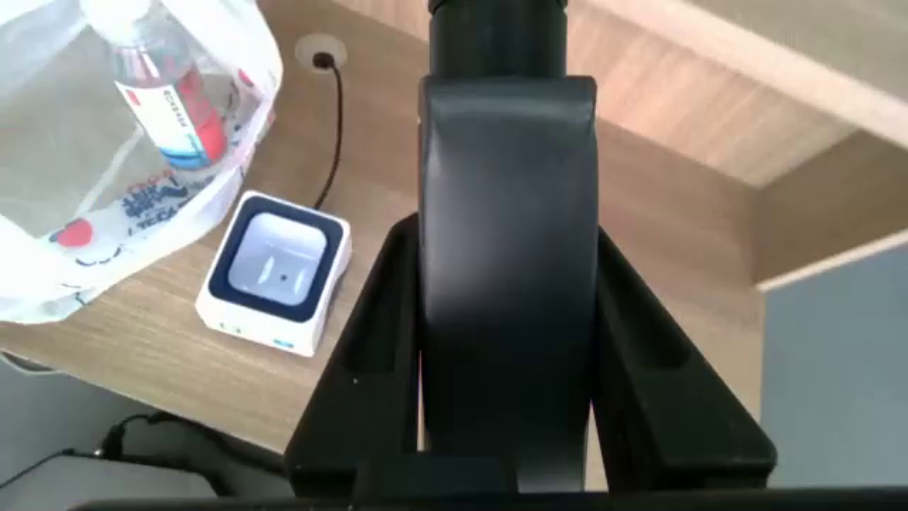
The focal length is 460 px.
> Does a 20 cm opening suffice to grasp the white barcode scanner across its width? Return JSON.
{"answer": true}
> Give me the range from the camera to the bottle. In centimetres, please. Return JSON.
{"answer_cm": 30.4}
